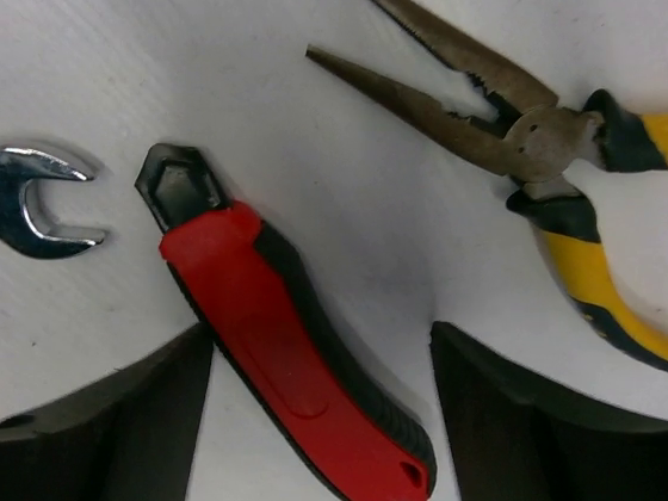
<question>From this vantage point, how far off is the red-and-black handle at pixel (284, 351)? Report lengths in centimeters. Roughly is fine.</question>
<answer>13 cm</answer>
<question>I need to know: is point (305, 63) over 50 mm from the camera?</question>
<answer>yes</answer>
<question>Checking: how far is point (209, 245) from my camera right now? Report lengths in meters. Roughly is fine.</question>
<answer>0.12 m</answer>
